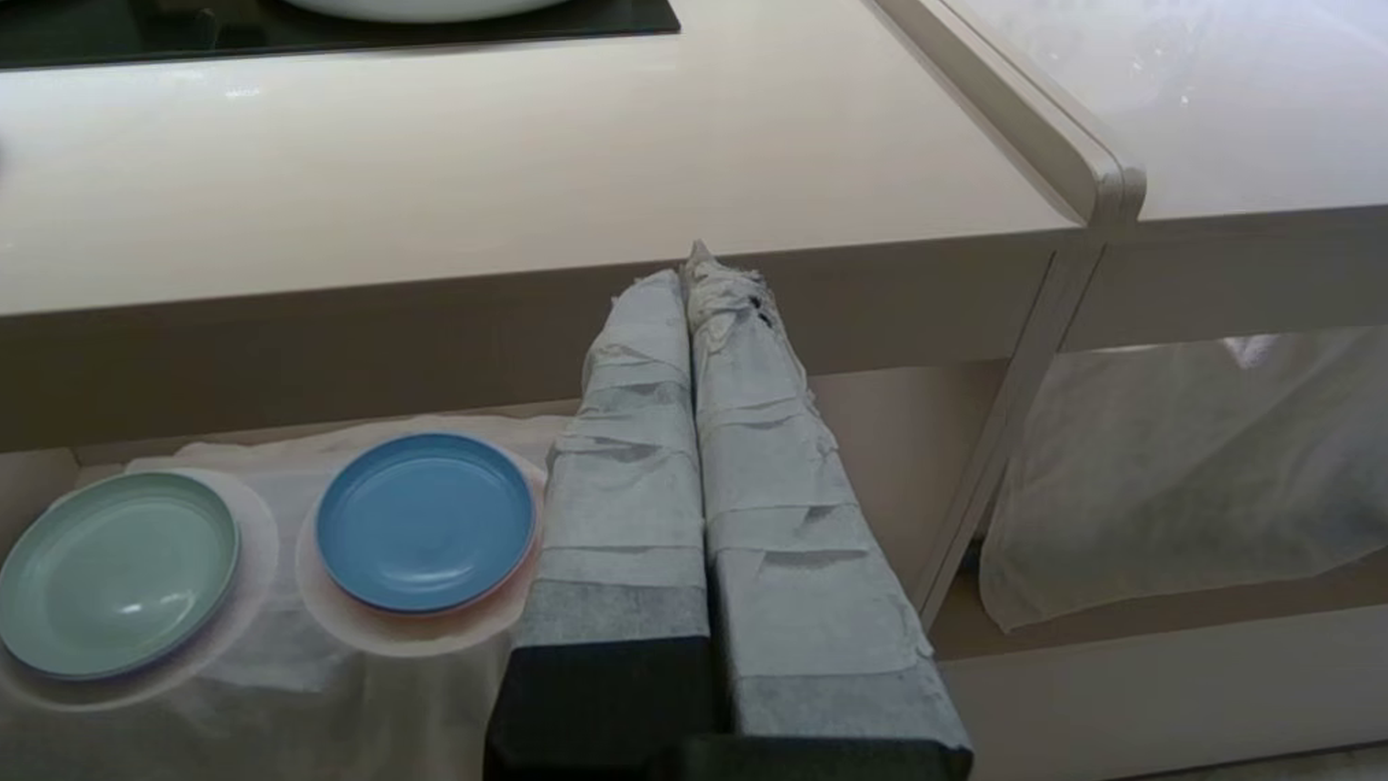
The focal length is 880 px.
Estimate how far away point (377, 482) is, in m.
0.842
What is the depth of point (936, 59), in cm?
60.8
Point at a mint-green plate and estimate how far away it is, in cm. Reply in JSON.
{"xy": [119, 567], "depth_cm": 77.8}
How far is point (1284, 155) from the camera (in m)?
0.523
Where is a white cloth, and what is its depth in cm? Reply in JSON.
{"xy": [1240, 458], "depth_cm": 82.0}
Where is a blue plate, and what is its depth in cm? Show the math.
Location: (429, 506)
Opposite edges: (329, 571), (521, 475)
Size in pixels = sqrt((521 - 329)^2 + (571 - 475)^2) = 215 px
Physical size ≈ 19.1 cm
Distance from the camera = focal length * physical size / size in pixels = 880 * 19.1 / 215 = 78.2 cm
